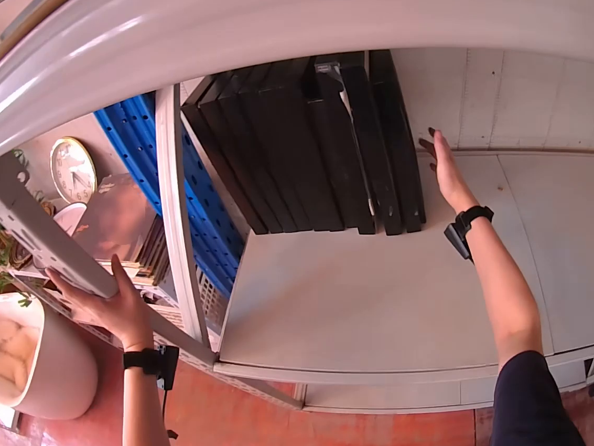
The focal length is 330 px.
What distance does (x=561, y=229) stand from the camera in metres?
0.585

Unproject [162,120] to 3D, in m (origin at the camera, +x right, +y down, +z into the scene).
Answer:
(-0.246, -0.183, 0.531)

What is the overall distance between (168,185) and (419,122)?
629 mm

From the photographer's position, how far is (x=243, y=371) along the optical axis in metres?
0.569

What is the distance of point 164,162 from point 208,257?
437 millimetres

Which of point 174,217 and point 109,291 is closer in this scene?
point 109,291

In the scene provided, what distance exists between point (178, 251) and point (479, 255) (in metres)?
0.511

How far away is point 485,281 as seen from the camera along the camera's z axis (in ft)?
1.353

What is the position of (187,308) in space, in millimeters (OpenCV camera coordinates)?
(-217, 167, 595)

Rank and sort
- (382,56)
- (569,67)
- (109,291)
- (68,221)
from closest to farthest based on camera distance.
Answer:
(109,291), (382,56), (569,67), (68,221)

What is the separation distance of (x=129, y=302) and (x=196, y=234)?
0.463 meters

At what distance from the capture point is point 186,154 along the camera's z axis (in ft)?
2.187

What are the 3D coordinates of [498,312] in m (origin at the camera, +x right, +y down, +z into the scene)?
(0.279, 0.128, 0.377)

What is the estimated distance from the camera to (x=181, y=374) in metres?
1.570

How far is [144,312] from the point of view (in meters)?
0.391

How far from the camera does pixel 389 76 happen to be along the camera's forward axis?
414 millimetres

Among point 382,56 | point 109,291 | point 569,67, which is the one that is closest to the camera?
point 109,291

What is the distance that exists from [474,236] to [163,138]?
1.809 ft

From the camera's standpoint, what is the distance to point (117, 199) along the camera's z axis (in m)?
0.857

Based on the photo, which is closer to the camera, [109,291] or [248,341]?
[109,291]

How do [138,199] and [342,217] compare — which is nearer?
[342,217]

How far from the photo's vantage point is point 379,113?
1.553 feet

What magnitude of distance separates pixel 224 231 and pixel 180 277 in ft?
0.850
